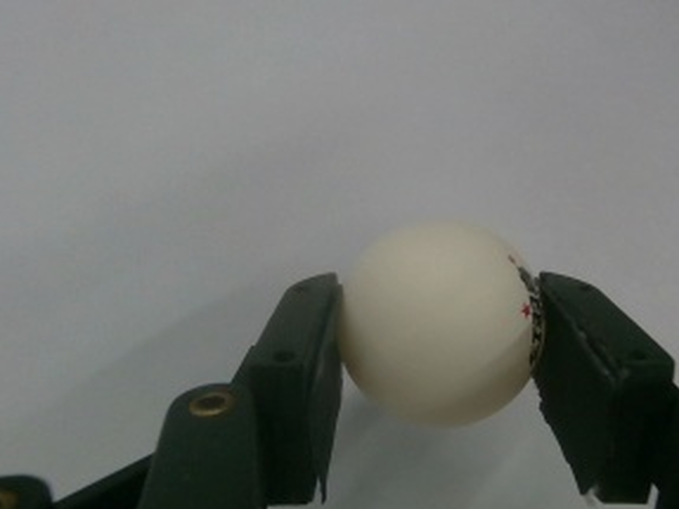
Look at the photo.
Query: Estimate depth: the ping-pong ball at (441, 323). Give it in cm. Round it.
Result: 7
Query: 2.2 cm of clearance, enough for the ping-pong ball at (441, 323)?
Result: No.
